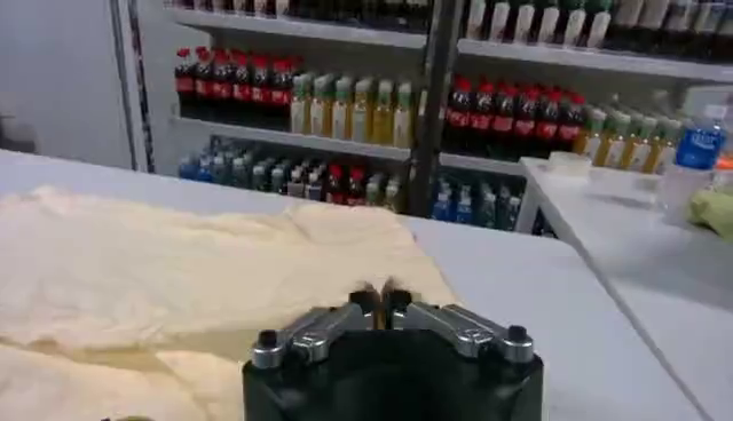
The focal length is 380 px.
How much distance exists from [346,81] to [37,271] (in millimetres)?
1085

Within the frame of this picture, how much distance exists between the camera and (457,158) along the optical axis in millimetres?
1235

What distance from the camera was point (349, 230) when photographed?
1.661 feet

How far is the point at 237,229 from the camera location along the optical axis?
0.48m

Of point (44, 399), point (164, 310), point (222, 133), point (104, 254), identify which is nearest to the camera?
point (44, 399)

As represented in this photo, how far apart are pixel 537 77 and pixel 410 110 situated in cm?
54.8

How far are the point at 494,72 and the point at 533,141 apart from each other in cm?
34.9

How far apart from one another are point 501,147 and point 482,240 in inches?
33.23

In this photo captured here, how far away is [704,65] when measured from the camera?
1.11 meters

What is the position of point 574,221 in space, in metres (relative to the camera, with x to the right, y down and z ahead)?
(0.346, 0.006, 0.643)

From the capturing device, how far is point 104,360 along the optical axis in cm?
27.0

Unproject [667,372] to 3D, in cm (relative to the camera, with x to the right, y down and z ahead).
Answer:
(26.2, 13.7, 33.2)

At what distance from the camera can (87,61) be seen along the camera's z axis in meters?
1.99

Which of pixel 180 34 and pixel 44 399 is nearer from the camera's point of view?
pixel 44 399

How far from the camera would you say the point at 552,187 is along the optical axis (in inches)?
32.70

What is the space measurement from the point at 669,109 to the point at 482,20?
855 millimetres

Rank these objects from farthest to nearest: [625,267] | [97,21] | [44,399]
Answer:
[97,21] → [625,267] → [44,399]

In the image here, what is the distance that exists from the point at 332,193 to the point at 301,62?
21.54 inches

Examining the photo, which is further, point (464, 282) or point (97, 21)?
point (97, 21)

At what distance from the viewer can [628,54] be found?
3.736ft

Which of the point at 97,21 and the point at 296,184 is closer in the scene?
the point at 296,184

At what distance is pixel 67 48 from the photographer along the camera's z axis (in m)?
1.99

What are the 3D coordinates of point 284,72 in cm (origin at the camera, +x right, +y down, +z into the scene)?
(-29.4, -49.3, 128.5)
